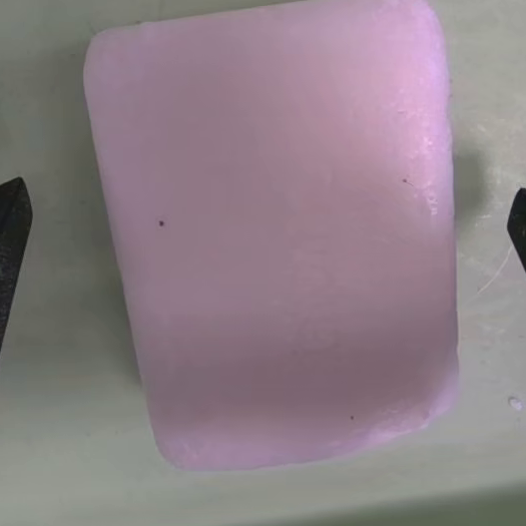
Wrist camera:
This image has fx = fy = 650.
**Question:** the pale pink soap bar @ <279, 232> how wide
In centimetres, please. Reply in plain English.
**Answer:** The width across the pale pink soap bar @ <279, 232> works out to 5.8 centimetres.

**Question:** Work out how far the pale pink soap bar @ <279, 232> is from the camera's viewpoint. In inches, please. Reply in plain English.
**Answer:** Along the camera's viewing axis, the pale pink soap bar @ <279, 232> is 4.3 inches out.

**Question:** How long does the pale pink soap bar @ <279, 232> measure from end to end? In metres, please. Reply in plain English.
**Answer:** The estimated length of the pale pink soap bar @ <279, 232> is 0.082 metres.

